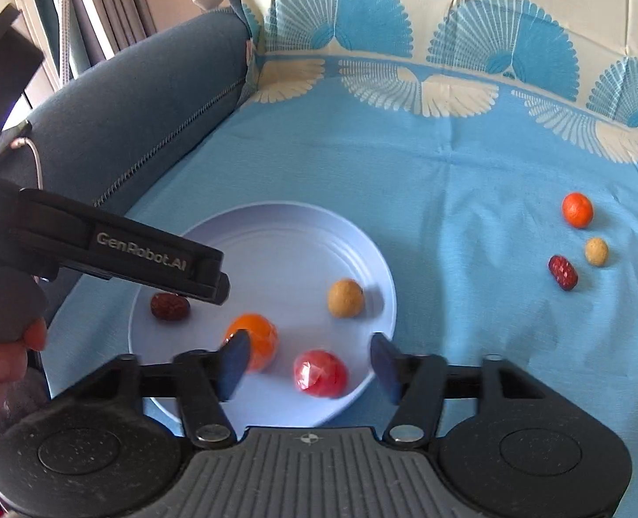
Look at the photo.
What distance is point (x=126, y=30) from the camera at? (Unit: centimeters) Point (x=126, y=30) sits about 62.9 cm away.
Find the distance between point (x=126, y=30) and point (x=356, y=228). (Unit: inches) That's roughly 35.9 in.
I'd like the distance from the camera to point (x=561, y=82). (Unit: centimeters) 37.4 cm from the camera.
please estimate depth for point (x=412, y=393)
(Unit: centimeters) The camera is 7.3 cm from point (x=412, y=393).
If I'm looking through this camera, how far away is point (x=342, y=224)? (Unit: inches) It's about 10.2 in away.
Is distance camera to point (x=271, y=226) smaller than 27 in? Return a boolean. True
